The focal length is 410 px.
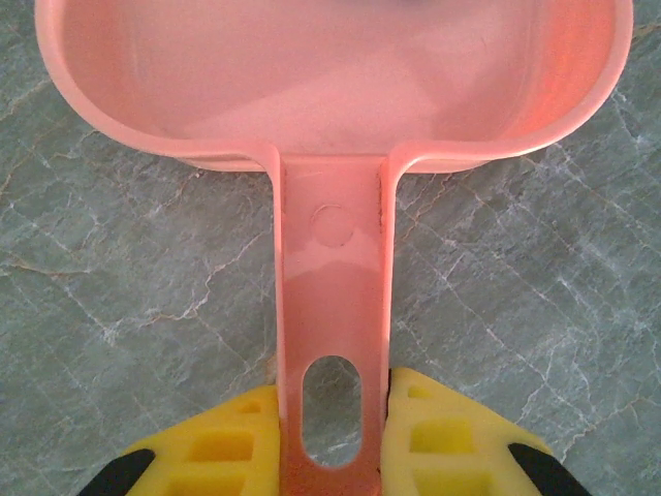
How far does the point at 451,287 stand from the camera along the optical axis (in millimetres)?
122

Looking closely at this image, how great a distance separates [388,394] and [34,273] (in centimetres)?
11.1

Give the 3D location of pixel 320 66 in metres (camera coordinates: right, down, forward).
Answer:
(-0.001, -0.054, 0.121)

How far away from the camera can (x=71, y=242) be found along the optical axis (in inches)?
4.81

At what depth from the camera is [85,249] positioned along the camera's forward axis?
122 mm

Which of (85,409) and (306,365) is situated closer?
(306,365)

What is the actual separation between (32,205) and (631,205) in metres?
0.182

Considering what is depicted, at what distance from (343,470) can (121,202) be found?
0.097 meters

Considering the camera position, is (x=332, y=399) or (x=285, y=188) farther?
(x=332, y=399)

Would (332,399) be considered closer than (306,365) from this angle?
No

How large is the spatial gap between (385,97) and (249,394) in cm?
9.0

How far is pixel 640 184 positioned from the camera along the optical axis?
0.122 m

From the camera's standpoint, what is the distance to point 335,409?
0.402 feet

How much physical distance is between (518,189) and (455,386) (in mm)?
63

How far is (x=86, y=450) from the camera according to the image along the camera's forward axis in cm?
12.3

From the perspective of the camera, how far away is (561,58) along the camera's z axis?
0.359 ft

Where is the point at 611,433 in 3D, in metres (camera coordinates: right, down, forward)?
(0.087, 0.056, 0.123)

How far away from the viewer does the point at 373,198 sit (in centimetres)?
8.9

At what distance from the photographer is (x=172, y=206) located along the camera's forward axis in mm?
122

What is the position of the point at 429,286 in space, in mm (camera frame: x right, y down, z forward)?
(31, 11, 122)

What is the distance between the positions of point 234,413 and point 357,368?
28mm
